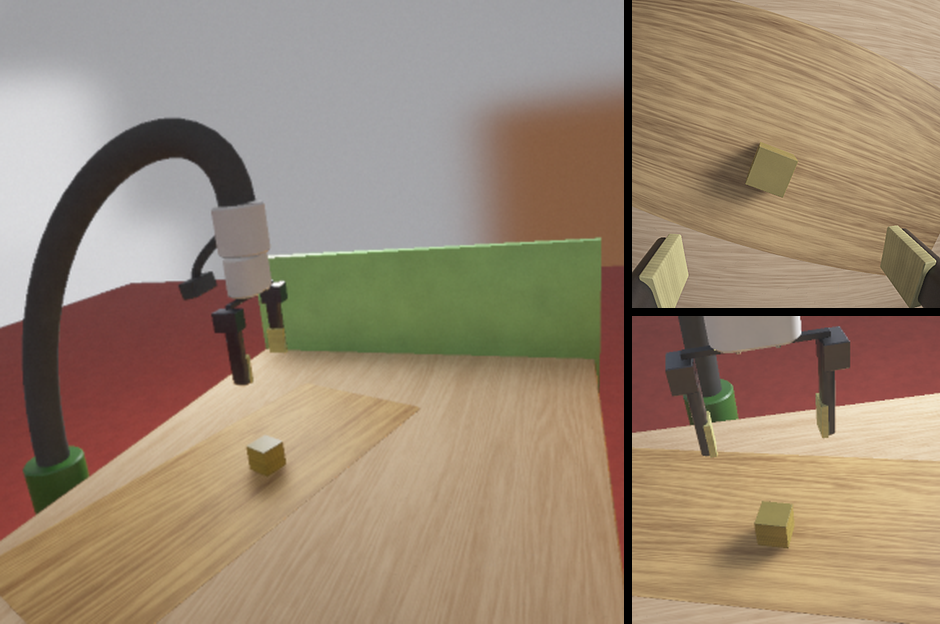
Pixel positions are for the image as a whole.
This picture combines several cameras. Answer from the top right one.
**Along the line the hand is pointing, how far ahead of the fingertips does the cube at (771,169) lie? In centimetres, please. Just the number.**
12.0

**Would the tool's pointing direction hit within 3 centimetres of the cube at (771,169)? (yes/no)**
yes

